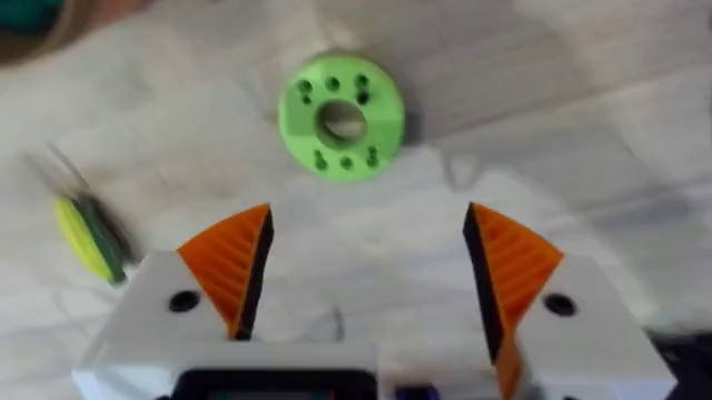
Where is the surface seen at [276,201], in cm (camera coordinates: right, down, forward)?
(-7.2, 0.7, 34.8)

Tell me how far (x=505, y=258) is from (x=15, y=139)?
0.407 meters

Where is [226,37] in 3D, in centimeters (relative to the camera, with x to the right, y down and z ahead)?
(-9.3, -10.8, 28.0)

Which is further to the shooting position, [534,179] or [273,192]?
[273,192]

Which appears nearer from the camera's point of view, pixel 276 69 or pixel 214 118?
pixel 276 69

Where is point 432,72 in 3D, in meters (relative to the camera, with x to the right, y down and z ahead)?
(0.048, -0.082, 0.274)

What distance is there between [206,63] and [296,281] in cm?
21.3

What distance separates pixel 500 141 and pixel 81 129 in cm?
33.4

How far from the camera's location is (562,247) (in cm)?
33.4

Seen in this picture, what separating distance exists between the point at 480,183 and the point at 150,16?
10.43 inches

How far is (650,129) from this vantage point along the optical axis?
10.82 inches

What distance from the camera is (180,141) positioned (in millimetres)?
329

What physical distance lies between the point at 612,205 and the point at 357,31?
22.8 centimetres

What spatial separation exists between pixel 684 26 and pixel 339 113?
0.219 m

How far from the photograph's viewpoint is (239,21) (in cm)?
27.3

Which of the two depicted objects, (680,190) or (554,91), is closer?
(554,91)

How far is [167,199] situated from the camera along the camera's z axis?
364 mm

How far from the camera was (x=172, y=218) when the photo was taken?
374mm

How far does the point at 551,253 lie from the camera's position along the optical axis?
0.190m

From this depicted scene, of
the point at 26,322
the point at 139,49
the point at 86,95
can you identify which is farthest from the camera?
the point at 26,322

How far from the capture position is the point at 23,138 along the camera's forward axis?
34.9 centimetres

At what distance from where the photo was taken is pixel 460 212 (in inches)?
12.96

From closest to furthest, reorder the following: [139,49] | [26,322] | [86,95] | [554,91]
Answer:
1. [554,91]
2. [139,49]
3. [86,95]
4. [26,322]
